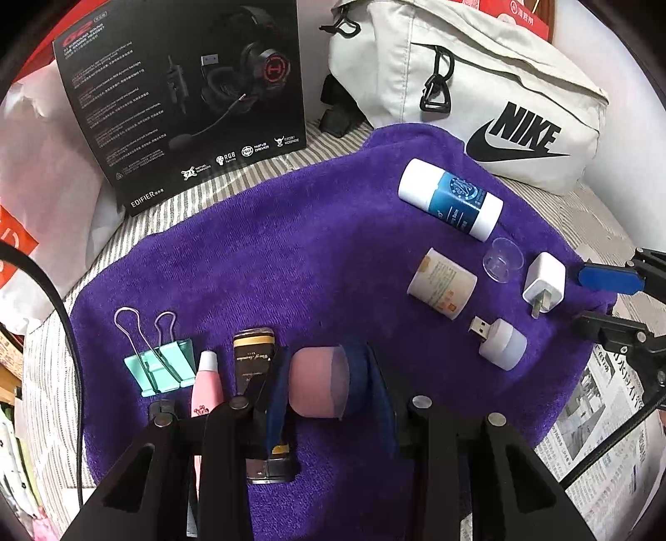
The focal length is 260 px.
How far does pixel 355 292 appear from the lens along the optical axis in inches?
5.86

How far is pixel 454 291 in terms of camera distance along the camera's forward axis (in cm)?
11.9

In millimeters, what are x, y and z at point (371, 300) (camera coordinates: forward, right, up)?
(146, 25, -7)

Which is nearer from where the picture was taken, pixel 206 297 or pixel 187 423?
pixel 187 423

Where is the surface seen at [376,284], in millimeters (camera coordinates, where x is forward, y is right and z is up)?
(151, 28, 2)

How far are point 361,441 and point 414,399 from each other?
4.7 cm

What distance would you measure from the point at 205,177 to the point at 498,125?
29.5 cm

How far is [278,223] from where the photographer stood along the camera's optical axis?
0.170m

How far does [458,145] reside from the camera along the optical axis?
17.5cm

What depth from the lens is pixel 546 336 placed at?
0.410 ft

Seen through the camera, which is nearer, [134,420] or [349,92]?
[134,420]

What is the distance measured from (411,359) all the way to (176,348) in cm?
12.3

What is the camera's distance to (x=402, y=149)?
0.181 m

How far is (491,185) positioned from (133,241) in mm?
323

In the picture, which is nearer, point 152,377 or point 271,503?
point 271,503

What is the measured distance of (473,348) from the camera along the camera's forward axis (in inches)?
5.01

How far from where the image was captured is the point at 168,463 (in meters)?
0.048
